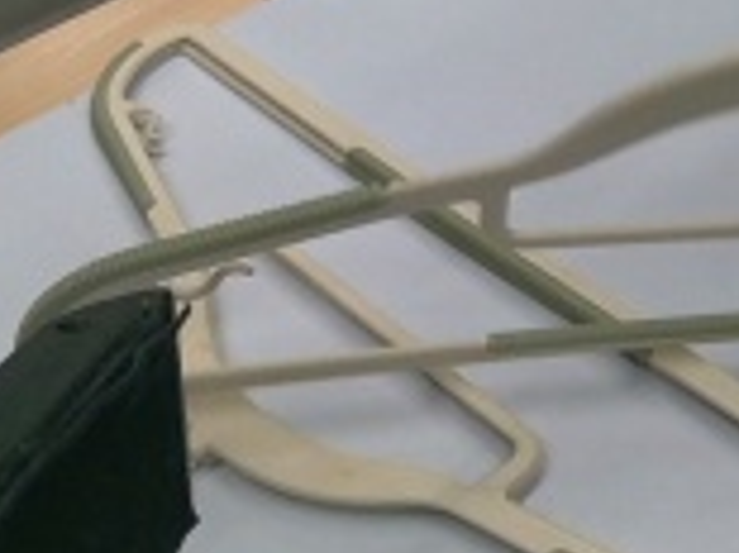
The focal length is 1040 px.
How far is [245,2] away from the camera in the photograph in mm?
545

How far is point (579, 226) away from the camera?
0.374 m

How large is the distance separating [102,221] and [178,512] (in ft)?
1.048

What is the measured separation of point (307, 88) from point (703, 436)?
0.770ft

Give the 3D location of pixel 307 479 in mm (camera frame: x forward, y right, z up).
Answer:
(305, -17, -59)

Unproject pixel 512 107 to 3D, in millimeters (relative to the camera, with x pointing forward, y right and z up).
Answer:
(428, 60, 70)

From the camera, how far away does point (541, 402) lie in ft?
1.050

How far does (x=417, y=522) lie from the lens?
296 mm

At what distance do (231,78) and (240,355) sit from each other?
158mm

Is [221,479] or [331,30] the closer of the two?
[221,479]

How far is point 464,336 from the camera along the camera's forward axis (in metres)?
0.342

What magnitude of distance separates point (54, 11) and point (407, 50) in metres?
1.398

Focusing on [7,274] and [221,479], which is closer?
[221,479]

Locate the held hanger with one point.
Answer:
(693,97)

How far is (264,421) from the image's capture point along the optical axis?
1.054ft

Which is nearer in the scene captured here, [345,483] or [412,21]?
[345,483]

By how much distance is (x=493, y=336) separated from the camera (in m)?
0.334

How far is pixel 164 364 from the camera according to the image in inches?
3.69
